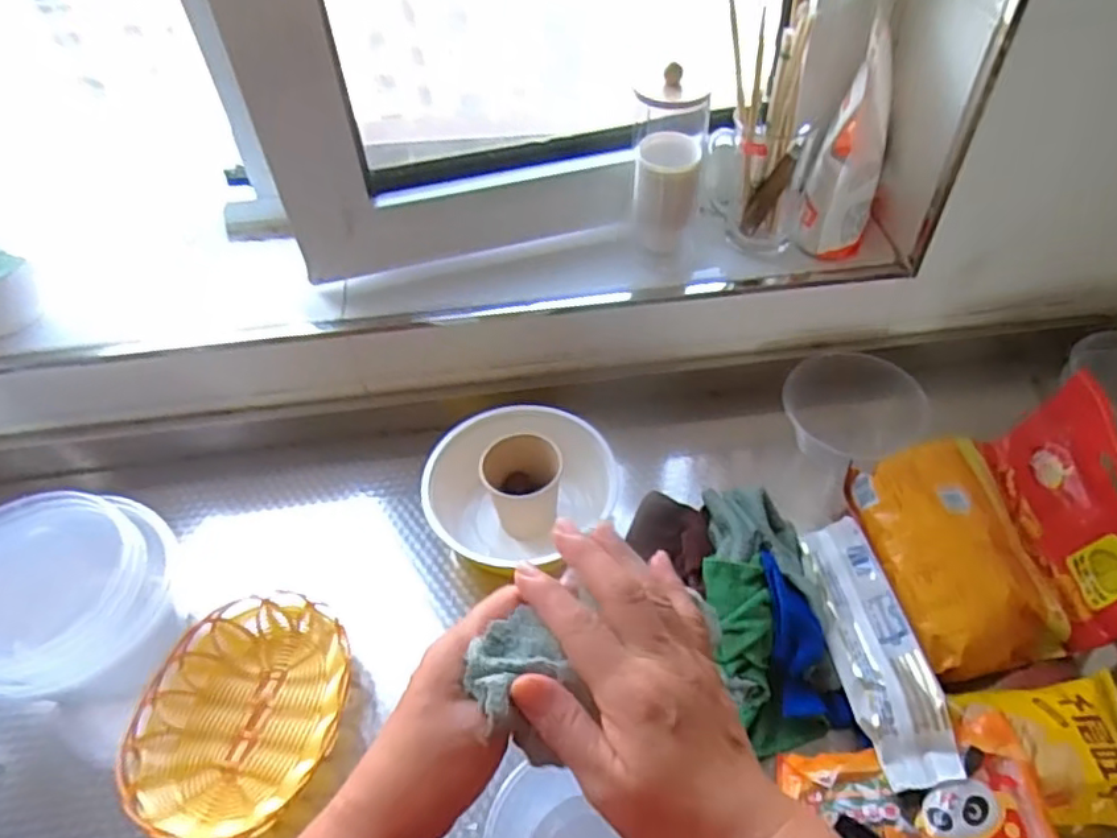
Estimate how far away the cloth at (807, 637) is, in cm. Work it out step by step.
Endpoints: (761, 552), (835, 730)
Actual size ~ 15.6 cm
Apparent size = sqrt((835 - 761)**2 + (730 - 552)**2) = 193 px
Focal length ~ 760 px
Distance from the camera = focal length * actual size / apparent size = 760 * 15.6 / 193 = 61.4 cm
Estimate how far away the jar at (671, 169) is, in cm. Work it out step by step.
Endpoints: (671, 62), (670, 255)
Actual size ~ 18.6 cm
Apparent size = sqrt((671 - 670)**2 + (255 - 62)**2) = 193 px
Distance from the camera = focal length * actual size / apparent size = 760 * 18.6 / 193 = 73.2 cm
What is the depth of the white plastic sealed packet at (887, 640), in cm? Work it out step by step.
Endpoints: (813, 530), (941, 785)
Actual size ~ 22.6 cm
Apparent size = sqrt((941 - 813)**2 + (785 - 530)**2) = 285 px
Distance from the camera = focal length * actual size / apparent size = 760 * 22.6 / 285 = 60.3 cm
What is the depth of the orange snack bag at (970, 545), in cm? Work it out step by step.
Endpoints: (898, 451), (1013, 670)
Actual size ~ 21.6 cm
Apparent size = sqrt((1013 - 898)**2 + (670 - 451)**2) = 247 px
Distance from the camera = focal length * actual size / apparent size = 760 * 21.6 / 247 = 66.5 cm
